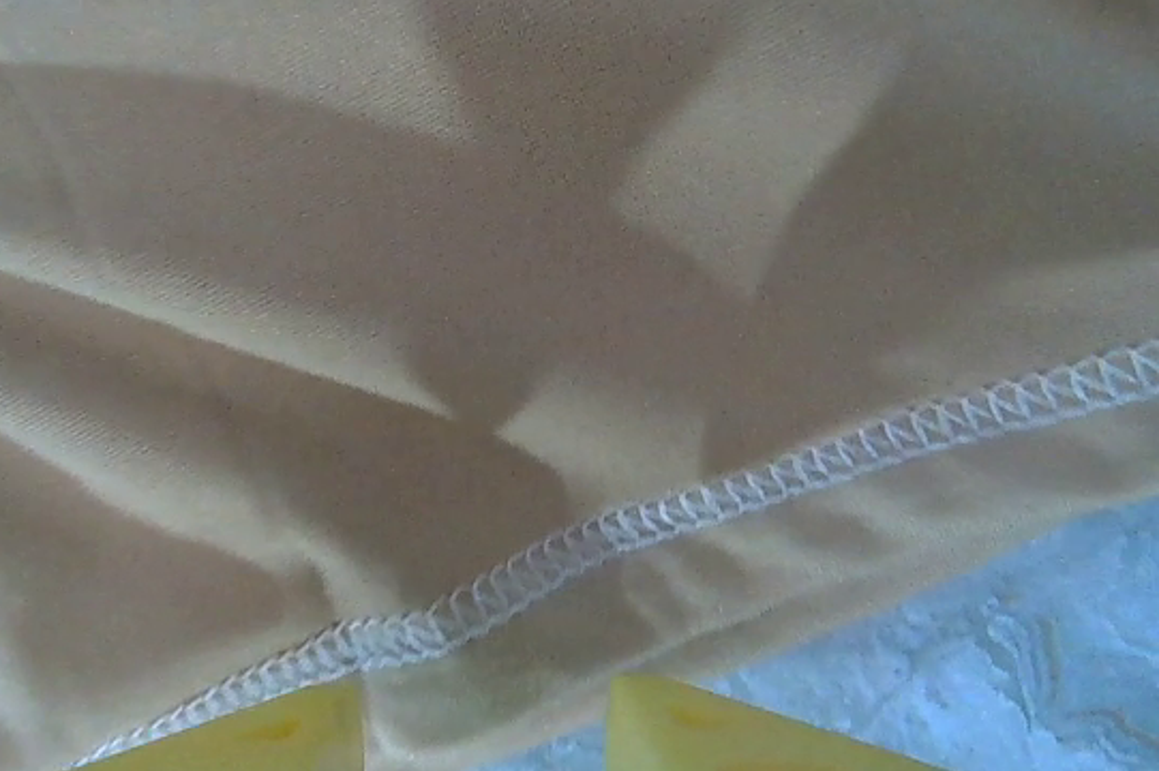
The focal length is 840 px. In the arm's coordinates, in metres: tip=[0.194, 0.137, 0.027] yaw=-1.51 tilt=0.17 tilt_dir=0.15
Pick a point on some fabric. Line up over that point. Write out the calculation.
Fabric: at (271, 251)
Spot straight below the gripper: (486, 644)
Offset right in the image ≈ -0.023 m
Offset up in the image ≈ 0.050 m
Image right, in the arm's axes = (cos(yaw), sin(yaw)) = (cos(-1.51), sin(-1.51)) = (0.061, -0.998)
Image up, in the arm's axes = (-sin(yaw), cos(yaw)) = (0.998, 0.061)
Move = offset right · image right + offset up · image up = -0.023 · (0.061, -0.998) + 0.050 · (0.998, 0.061) = (0.048, 0.026) m
Target = tip + move = (0.194, 0.137) + (0.048, 0.026) = (0.242, 0.163) m
Distance to move = √(0.048² + 0.026²) = 0.055 m
Already lined up (within 0.02 m)? 0.055 ≥ 0.02, so no
